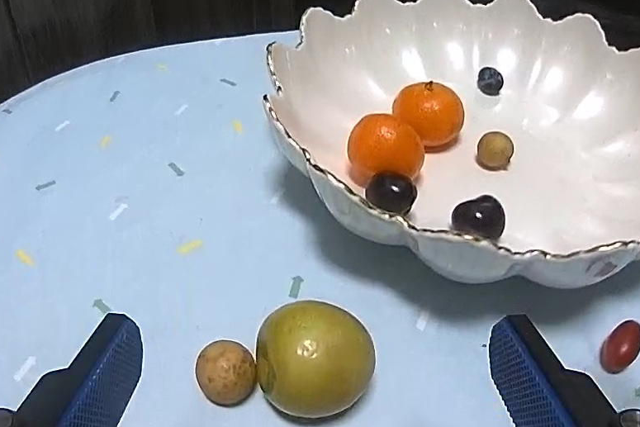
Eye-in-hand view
Question: To push the red date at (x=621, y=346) away from the green fruit at (x=314, y=353), which side of the red date does my hand go on, right or left, from the camera's view?
Answer: left

Question: If the arm swaps the places of the red date and the green fruit at (x=314, y=353), which way does the red date travel in the image, right or left?
Answer: left

